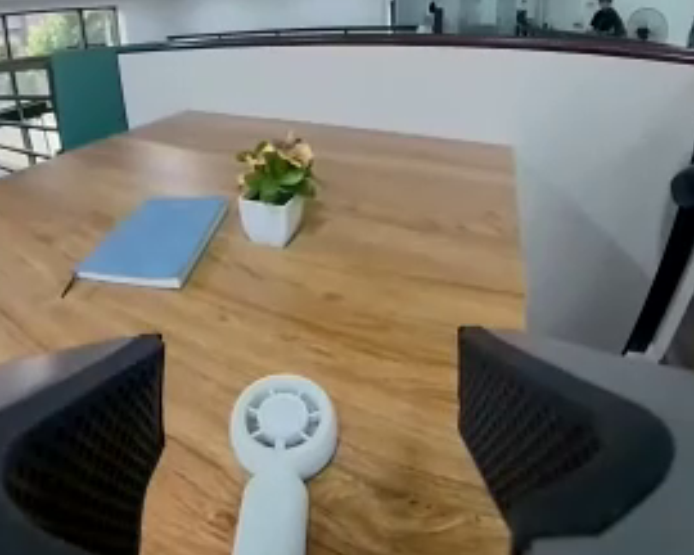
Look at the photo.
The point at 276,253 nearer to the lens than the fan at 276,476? nope
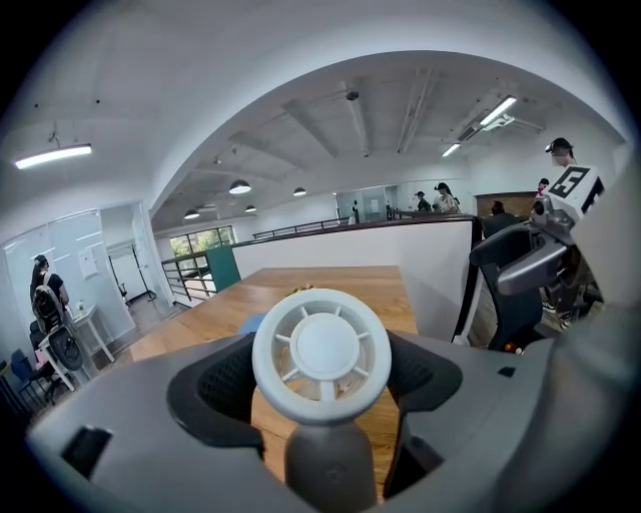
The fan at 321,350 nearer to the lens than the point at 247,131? yep
